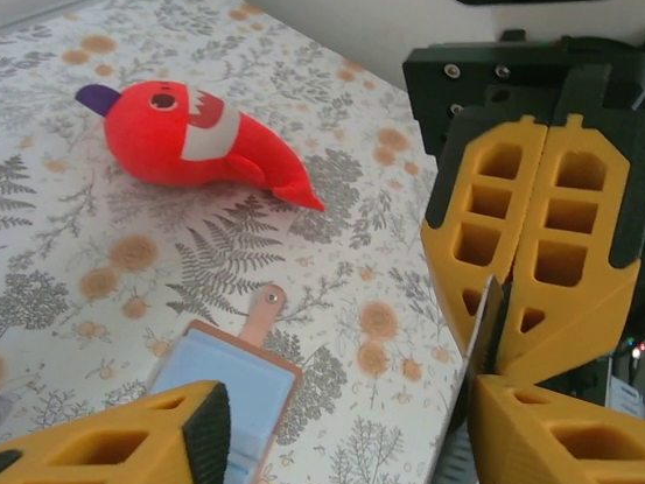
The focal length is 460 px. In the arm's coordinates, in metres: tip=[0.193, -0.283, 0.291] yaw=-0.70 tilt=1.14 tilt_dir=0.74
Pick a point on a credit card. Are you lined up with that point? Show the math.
Credit card: pixel (465, 463)
Going straight down, the gripper lands: below the image
Offset right in the image ≈ 0.028 m
Offset up in the image ≈ -0.009 m (measured parallel to the ground, though from here the point appears above the landing spot)
Image right, in the arm's axes = (cos(yaw), sin(yaw)) = (cos(-0.70), sin(-0.70)) = (0.765, -0.644)
Image up, in the arm's axes = (-sin(yaw), cos(yaw)) = (0.644, 0.765)
Move = offset right · image right + offset up · image up = 0.028 · (0.765, -0.644) + (-0.009) · (0.644, 0.765) = (0.016, -0.025) m
New position = tip + move = (0.193, -0.283) + (0.016, -0.025) = (0.209, -0.308) m
Distance to move = √(0.016² + (-0.025)²) = 0.030 m
Lined up (within 0.02 m)? 0.030 ≥ 0.02, so no
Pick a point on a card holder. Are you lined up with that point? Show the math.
Card holder: pixel (245, 387)
Going straight down, the gripper lands: below the image
Offset right in the image ≈ -0.006 m
Offset up in the image ≈ 0.099 m
Image right, in the arm's axes = (cos(yaw), sin(yaw)) = (cos(-0.70), sin(-0.70)) = (0.765, -0.644)
Image up, in the arm's axes = (-sin(yaw), cos(yaw)) = (0.644, 0.765)
Move = offset right · image right + offset up · image up = -0.006 · (0.765, -0.644) + 0.099 · (0.644, 0.765) = (0.059, 0.080) m
New position = tip + move = (0.193, -0.283) + (0.059, 0.080) = (0.252, -0.203) m
Distance to move = √(0.059² + 0.080²) = 0.099 m
Lined up (within 0.02 m)? 0.099 ≥ 0.02, so no
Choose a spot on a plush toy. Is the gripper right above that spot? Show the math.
Plush toy: pixel (197, 144)
Going straight down, the gripper lands: below the image
Offset right in the image ≈ -0.080 m
Offset up in the image ≈ 0.291 m
Image right, in the arm's axes = (cos(yaw), sin(yaw)) = (cos(-0.70), sin(-0.70)) = (0.765, -0.644)
Image up, in the arm's axes = (-sin(yaw), cos(yaw)) = (0.644, 0.765)
Move = offset right · image right + offset up · image up = -0.080 · (0.765, -0.644) + 0.291 · (0.644, 0.765) = (0.126, 0.274) m
New position = tip + move = (0.193, -0.283) + (0.126, 0.274) = (0.319, -0.009) m
Distance to move = √(0.126² + 0.274²) = 0.302 m
Lined up (within 0.02 m)? 0.302 ≥ 0.02, so no
